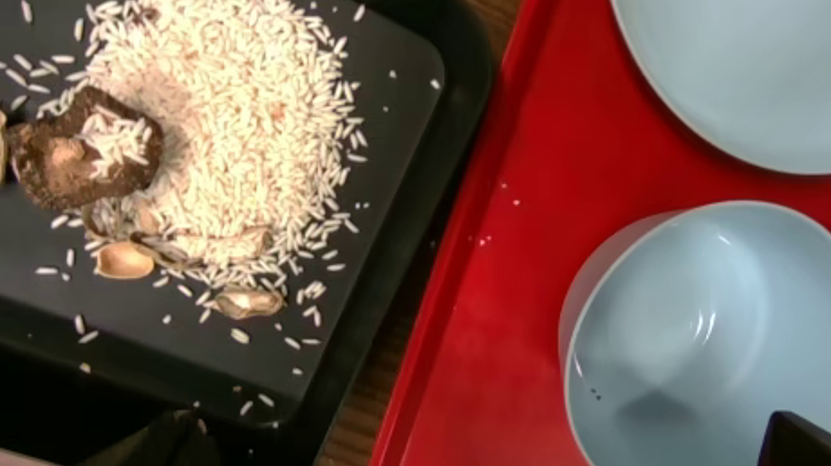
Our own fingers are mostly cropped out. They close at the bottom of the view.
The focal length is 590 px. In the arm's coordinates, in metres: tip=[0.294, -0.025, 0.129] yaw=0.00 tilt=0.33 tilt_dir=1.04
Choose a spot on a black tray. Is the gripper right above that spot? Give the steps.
Black tray: at (18, 326)
Spot straight below the gripper: (427, 267)
Error right in the picture ≈ -0.146 m
Error up in the picture ≈ -0.020 m
Picture right, in the arm's axes = (cos(yaw), sin(yaw)) = (cos(0.00), sin(0.00)) = (1.000, 0.000)
Picture up, in the arm's axes = (-sin(yaw), cos(yaw)) = (0.000, 1.000)
Move = error right * picture right + error up * picture up = -0.146 * (1.000, 0.000) + (-0.020) * (0.000, 1.000) = (-0.146, -0.020) m
Target = tip + move = (0.294, -0.025) + (-0.146, -0.020) = (0.148, -0.045) m
Distance to move = sqrt((-0.146)^2 + (-0.020)^2) = 0.147 m
Lined up (within 0.02 m)? 0.147 >= 0.02, so no
